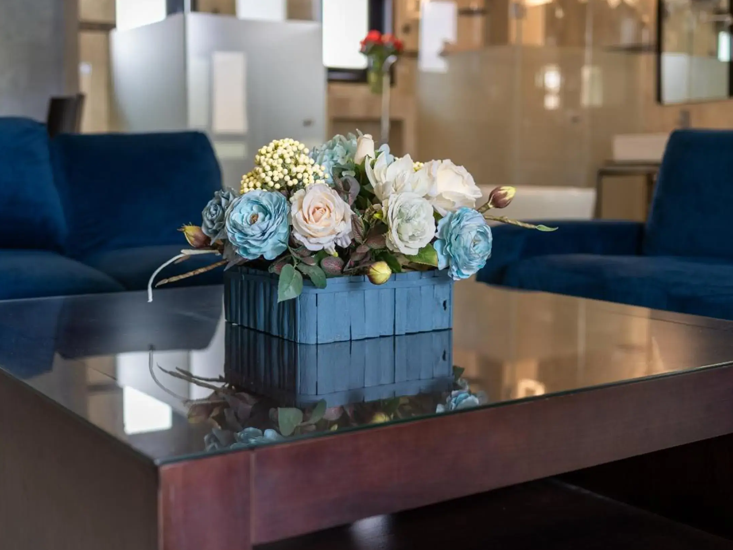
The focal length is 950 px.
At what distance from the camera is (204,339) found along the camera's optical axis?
4.74 ft

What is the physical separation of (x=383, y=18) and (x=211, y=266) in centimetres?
640

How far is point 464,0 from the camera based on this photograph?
291 inches

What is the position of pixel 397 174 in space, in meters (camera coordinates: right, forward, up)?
(0.04, 1.34, 0.14)

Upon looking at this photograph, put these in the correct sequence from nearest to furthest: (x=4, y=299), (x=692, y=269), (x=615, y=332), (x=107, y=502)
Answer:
1. (x=107, y=502)
2. (x=615, y=332)
3. (x=4, y=299)
4. (x=692, y=269)

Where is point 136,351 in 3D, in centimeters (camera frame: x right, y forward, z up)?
(-32, 133, -11)

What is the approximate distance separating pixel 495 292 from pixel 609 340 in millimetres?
623

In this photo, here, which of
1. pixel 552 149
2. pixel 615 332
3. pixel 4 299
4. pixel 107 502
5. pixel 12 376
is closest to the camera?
pixel 107 502

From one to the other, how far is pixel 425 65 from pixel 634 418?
21.8 ft

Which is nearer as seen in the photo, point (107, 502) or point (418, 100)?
point (107, 502)

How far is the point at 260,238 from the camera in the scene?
128 cm

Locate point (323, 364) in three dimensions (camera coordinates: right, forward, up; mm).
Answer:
(-56, 1237, -117)

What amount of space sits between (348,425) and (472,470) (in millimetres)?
157

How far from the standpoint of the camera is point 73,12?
608cm

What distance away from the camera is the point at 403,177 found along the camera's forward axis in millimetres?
1333

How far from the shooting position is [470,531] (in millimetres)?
1487

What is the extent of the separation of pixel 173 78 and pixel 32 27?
1550 mm

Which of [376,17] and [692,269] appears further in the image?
[376,17]

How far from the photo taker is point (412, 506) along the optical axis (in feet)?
3.18

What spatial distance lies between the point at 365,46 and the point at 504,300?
4980mm

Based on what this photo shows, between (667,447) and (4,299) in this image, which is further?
(4,299)

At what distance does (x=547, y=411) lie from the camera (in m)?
1.06

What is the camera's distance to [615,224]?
3.18 m
